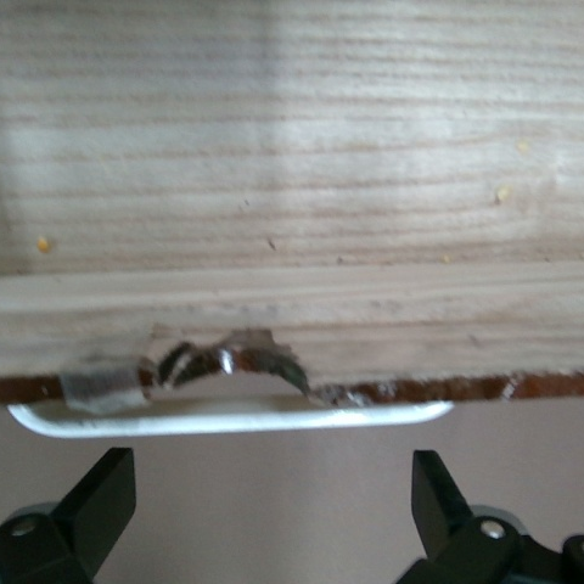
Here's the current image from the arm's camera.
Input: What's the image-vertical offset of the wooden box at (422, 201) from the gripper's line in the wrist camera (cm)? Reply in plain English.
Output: Should be 9.7cm up.
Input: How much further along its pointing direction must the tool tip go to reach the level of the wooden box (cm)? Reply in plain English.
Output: Around 2.5cm to go.
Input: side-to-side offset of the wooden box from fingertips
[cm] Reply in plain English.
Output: 5.6cm right, approximately.
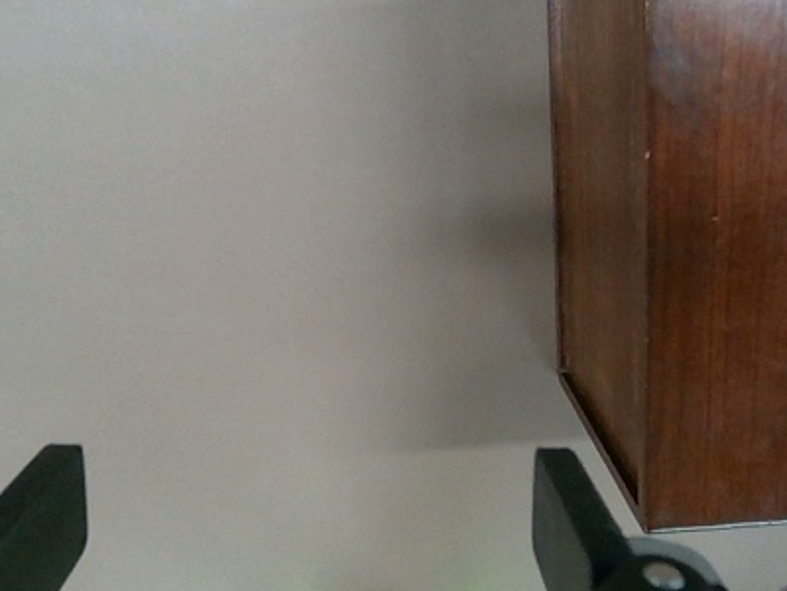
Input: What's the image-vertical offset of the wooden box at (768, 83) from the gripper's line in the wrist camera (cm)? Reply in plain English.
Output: Should be 10.2cm up.
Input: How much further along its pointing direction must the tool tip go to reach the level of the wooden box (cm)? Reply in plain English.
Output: Around 23.8cm to go.
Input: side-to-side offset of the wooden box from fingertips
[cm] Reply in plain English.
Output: 22.3cm right, approximately.
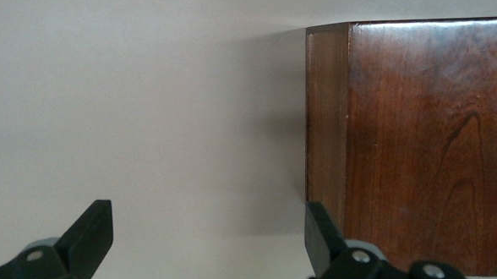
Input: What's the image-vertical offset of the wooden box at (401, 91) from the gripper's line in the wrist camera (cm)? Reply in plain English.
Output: Should be 4.6cm up.
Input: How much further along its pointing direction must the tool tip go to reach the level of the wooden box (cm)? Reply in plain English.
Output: Around 23.4cm to go.
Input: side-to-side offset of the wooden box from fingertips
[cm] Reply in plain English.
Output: 21.8cm right, approximately.
